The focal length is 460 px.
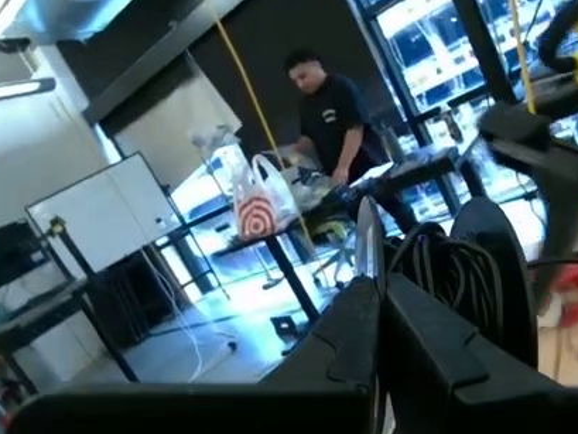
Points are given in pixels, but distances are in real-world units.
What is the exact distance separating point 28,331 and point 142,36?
2.479 m

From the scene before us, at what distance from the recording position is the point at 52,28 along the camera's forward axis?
395.9 cm

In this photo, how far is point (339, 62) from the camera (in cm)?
329.4

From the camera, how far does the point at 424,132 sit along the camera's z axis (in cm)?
335.6

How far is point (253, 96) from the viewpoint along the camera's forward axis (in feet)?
11.920

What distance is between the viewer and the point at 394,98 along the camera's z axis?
3.235 meters

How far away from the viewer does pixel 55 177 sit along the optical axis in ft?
14.057

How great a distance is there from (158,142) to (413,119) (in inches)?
88.18

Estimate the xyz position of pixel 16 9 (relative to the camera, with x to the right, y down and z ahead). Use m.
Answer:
(-1.953, -1.496, 3.462)

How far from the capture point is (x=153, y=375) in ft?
12.442

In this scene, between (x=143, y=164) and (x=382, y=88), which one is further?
(x=143, y=164)

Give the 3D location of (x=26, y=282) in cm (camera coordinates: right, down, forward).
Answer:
(-172.6, 43.0, 315.0)

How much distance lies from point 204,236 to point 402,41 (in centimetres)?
238.4

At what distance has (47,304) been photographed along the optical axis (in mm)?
2956

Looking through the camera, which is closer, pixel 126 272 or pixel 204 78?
pixel 204 78

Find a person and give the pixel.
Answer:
[331, 106]

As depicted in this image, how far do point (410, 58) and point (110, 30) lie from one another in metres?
2.567

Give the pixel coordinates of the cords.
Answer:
[465, 267]

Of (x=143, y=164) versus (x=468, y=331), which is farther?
(x=143, y=164)
